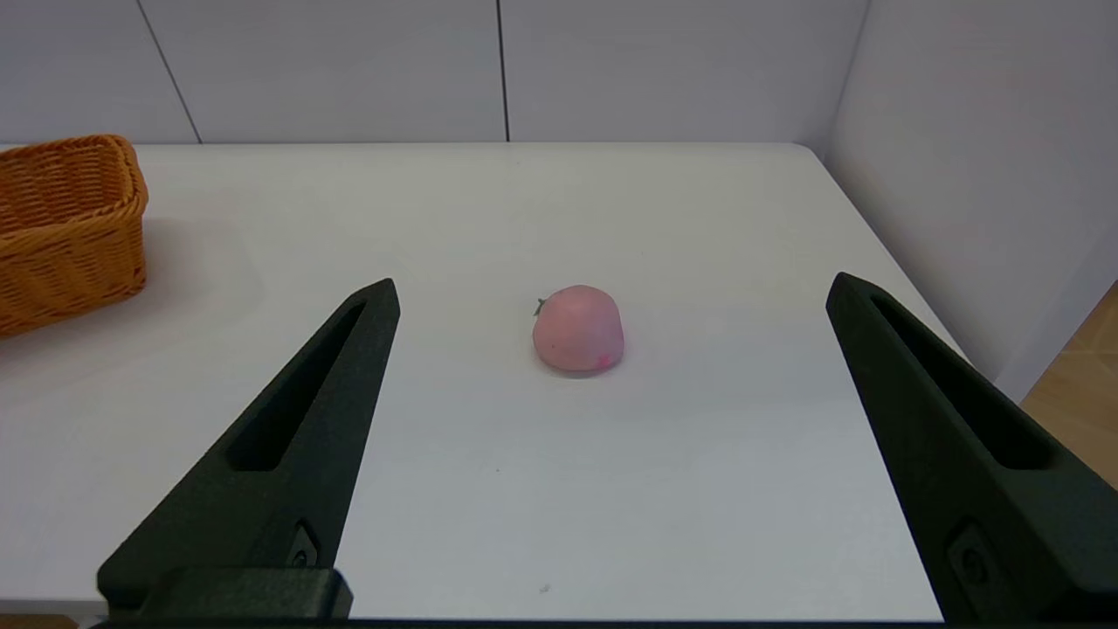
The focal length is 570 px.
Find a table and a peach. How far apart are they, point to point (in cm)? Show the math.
Table: pixel (525, 217), depth ≈ 53.0 cm
Peach: pixel (577, 330), depth ≈ 34.0 cm
Difference across the image ≈ 11.0 cm
Depth difference = 53.0 - 34.0 = 19.0 cm
Distance = √(difference across the image² + depth difference²) = √(11.0² + 19.0²) = 22.0 cm
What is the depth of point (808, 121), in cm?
66.2
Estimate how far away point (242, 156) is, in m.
0.659
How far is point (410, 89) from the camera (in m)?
0.647
